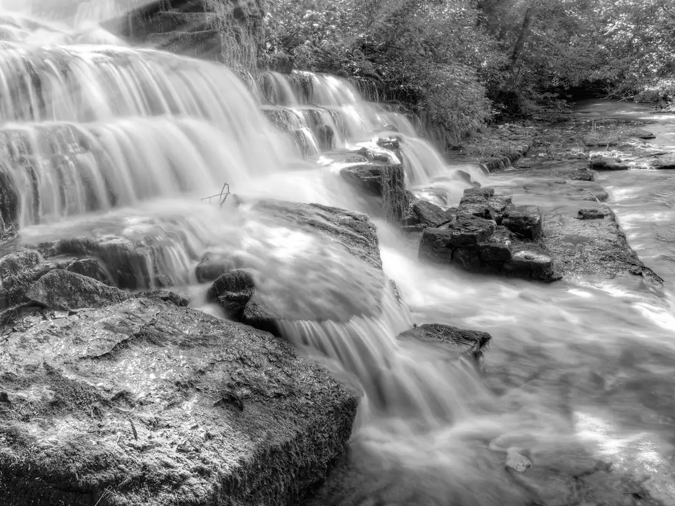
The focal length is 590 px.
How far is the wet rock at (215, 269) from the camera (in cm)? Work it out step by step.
Opposite edges: (195, 276), (233, 256)
Physical size: about 32.7 cm
Size in pixels = sqrt((233 - 195)^2 + (276 - 256)^2) = 43 px
Depth = focal length * physical size / size in pixels = 590 * 32.7 / 43 = 448.7 cm
